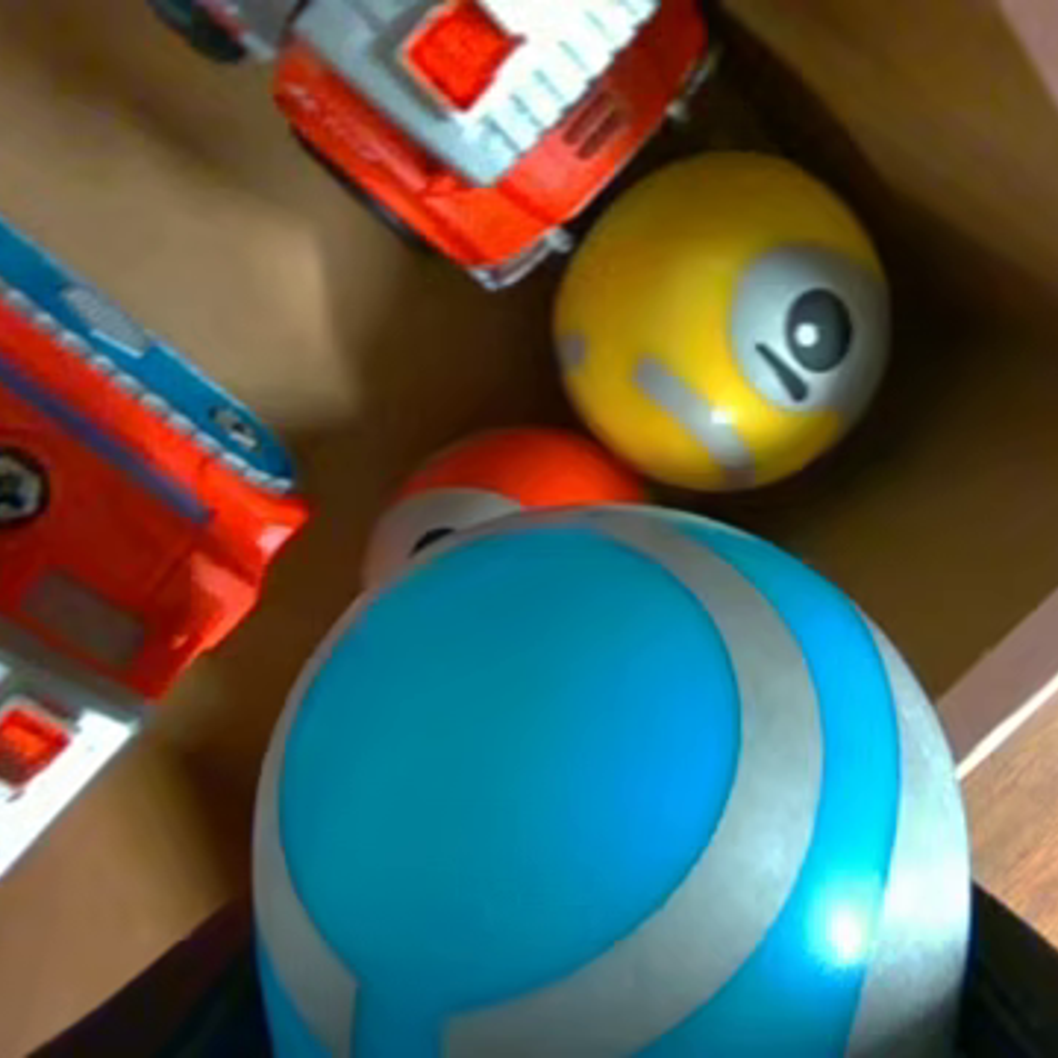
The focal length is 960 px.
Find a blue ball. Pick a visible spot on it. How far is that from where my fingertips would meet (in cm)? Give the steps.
Where the fingertips would meet: at (607, 869), depth ≈ 9.5 cm
Blue ball: at (609, 833), depth ≈ 6.2 cm
Ahead = object depth - fingertip depth = 6.2 - 9.5 = -3.3 cm
Right of the fingertips ≈ 0.0 cm
Down from the fingertips ≈ -1.4 cm
Distance = sqrt(ahead^2 + right^2 + down^2) = sqrt((-3.3)^2 + 0.0^2 + (-1.4)^2) = 3.6 cm
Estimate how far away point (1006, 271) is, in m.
0.150
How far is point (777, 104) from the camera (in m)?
0.172
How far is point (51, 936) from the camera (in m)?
0.151
